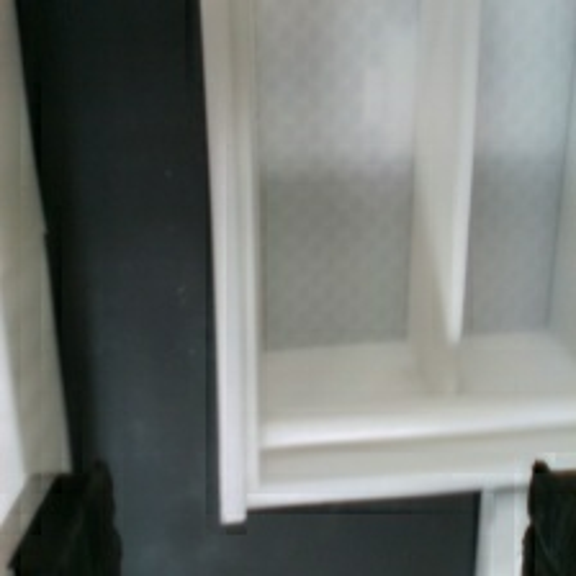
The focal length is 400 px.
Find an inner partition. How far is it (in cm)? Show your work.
Location: (438, 181)
Edges: (416, 194), (470, 197)
Size in the image = √((470 - 416)² + (197 - 194)²) = 54 px
Physical size ≈ 2.2 cm
Distance from the camera = focal length × physical size / size in the image = 400 × 2.2 / 54 = 16.3 cm
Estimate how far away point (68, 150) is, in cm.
15.4
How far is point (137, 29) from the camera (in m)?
0.148
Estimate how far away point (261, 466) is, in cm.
12.0
